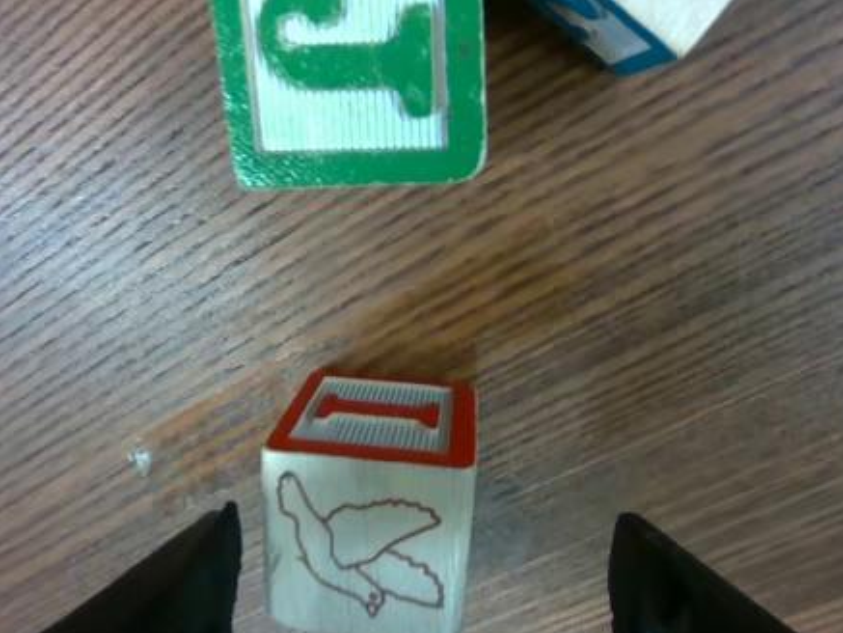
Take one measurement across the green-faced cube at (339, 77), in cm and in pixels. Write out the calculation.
True size: about 2.9 cm
Edge pixels: (222, 77), (483, 77)
Size in the image = 483 - 222 = 261 px
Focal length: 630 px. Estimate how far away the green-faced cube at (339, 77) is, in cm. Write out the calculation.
Distance from the camera = focal length * true size / size in the image = 630 * 2.9 / 261 = 7.0 cm
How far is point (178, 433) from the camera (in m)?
0.119
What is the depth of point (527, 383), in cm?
11.0
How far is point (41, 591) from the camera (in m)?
0.133
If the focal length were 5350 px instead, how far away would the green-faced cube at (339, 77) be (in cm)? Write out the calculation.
Distance from the camera = focal length * true size / size in the image = 5350 * 2.9 / 261 = 59.4 cm
